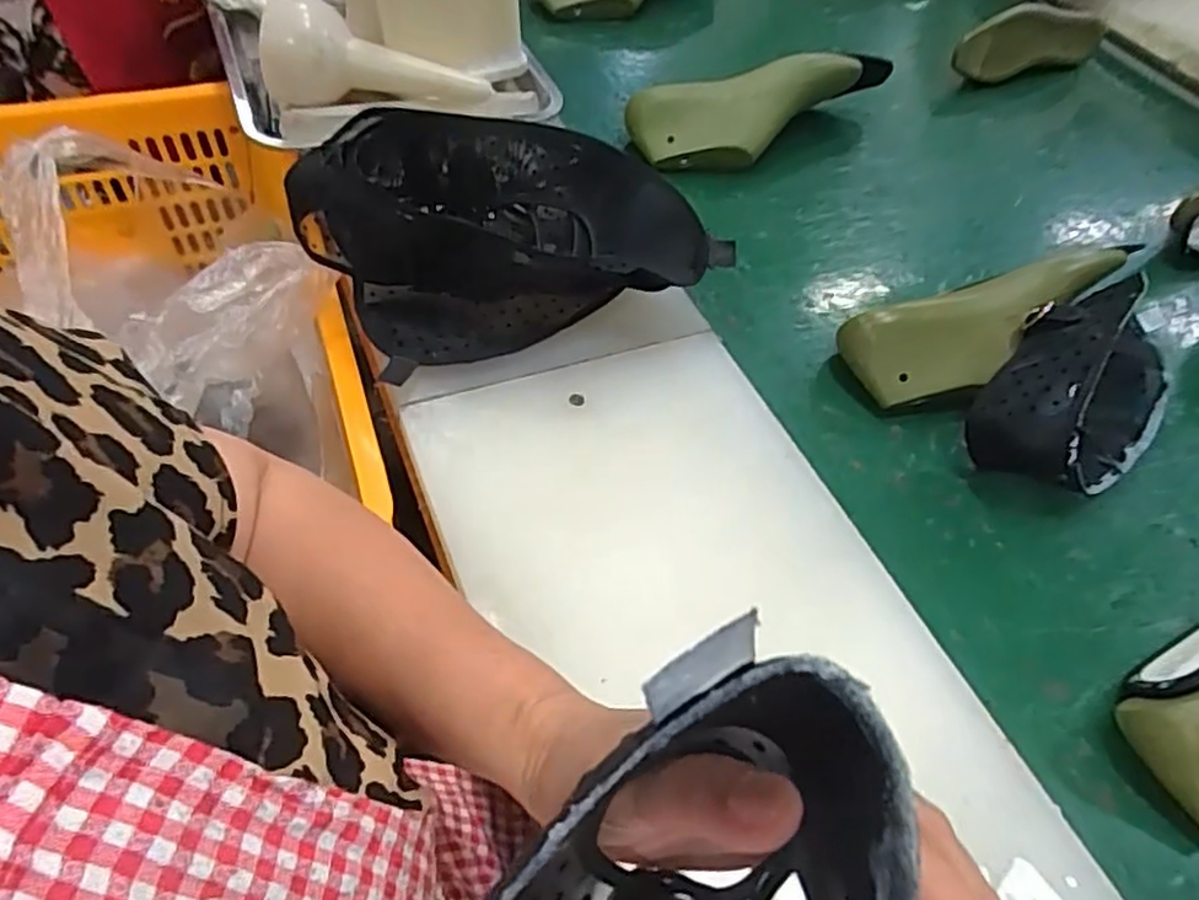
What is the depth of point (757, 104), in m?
0.782
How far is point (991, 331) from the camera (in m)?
0.599
